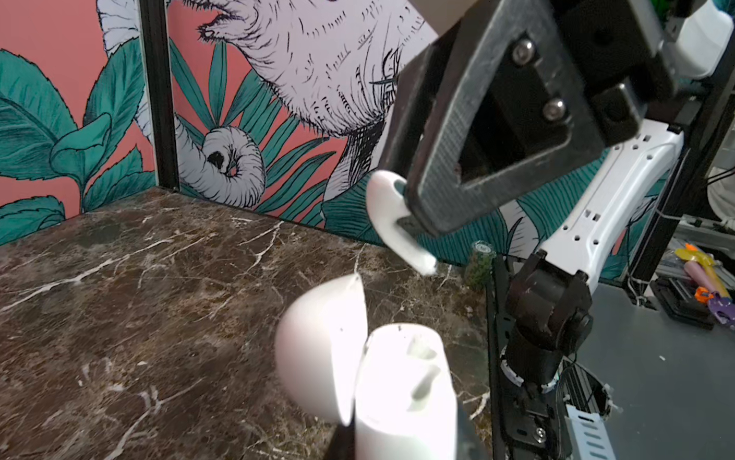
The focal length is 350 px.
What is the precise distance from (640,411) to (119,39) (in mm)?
1028

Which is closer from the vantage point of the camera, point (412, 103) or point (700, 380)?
point (412, 103)

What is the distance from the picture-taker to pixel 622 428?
1.262 feet

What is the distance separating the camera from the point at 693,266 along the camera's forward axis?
0.71 meters

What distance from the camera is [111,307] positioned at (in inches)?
18.88

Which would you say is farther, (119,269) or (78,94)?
(78,94)

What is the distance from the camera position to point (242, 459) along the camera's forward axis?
1.097 ft

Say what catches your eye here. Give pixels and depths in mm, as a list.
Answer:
- white charging case (406, 421): 65 mm

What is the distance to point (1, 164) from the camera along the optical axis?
591 mm

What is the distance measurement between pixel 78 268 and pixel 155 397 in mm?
272

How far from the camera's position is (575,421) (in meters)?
0.39

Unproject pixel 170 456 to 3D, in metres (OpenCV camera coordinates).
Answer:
(-0.168, 0.184, 0.332)

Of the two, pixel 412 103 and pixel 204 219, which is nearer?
pixel 412 103

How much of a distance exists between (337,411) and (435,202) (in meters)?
0.05

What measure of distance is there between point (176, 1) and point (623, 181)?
0.86m

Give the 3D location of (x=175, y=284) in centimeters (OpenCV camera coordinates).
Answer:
(-26.7, 7.1, 53.2)

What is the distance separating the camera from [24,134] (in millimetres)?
610

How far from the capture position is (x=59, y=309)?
0.47 metres
